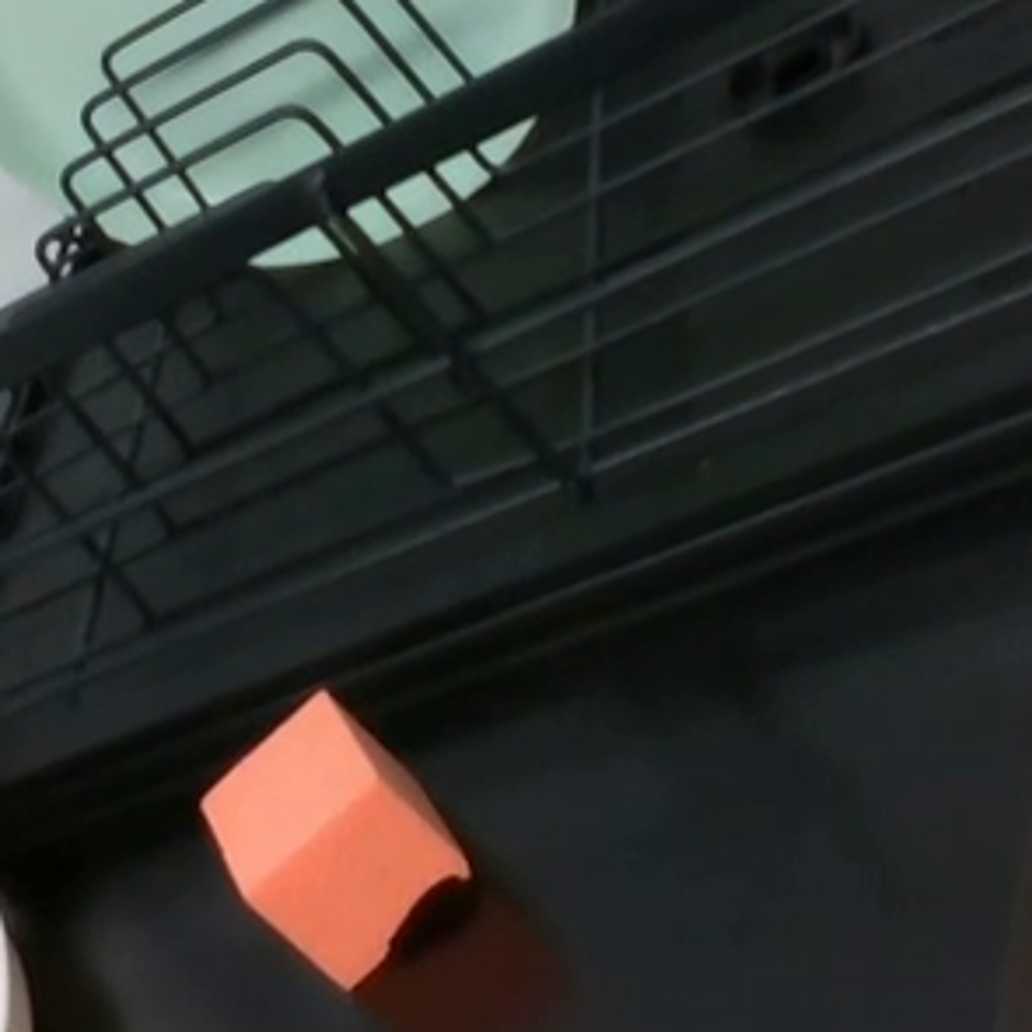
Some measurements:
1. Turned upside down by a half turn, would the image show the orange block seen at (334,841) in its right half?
Yes.
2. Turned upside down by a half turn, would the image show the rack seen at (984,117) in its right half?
No.
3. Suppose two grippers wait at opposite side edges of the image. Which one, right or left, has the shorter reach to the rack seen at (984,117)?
Right.
